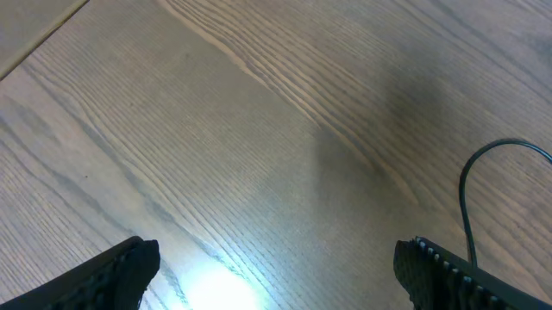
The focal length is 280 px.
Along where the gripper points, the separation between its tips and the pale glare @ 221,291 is 13.3 cm.
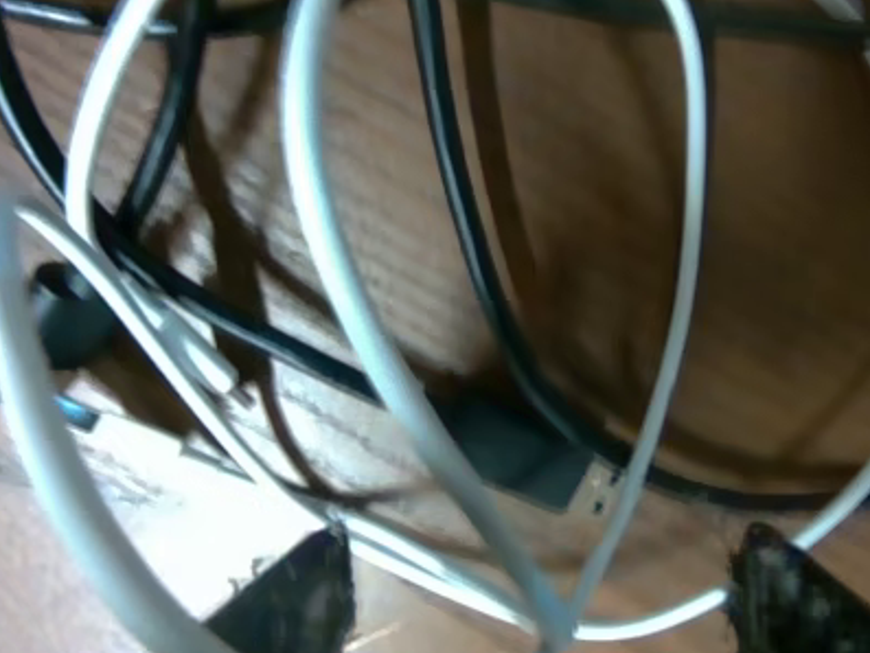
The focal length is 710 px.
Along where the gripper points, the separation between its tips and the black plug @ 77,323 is 4.0 cm.
